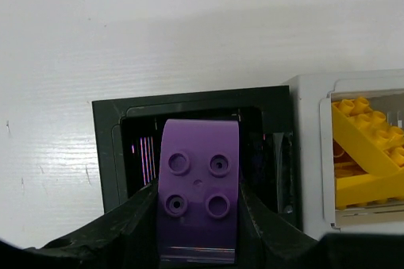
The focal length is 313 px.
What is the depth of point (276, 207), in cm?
17.5
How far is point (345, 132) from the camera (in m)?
0.210
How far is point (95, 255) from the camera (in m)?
0.060
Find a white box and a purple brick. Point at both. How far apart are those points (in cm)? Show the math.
White box: at (311, 158), depth: about 17.2 cm
Purple brick: at (198, 197), depth: about 12.5 cm
Gap across the image: about 6.2 cm
Depth gap = 17.2 - 12.5 = 4.7 cm
Straight-line distance = sqrt(gap across the image^2 + depth gap^2) = sqrt(6.2^2 + 4.7^2) = 7.8 cm
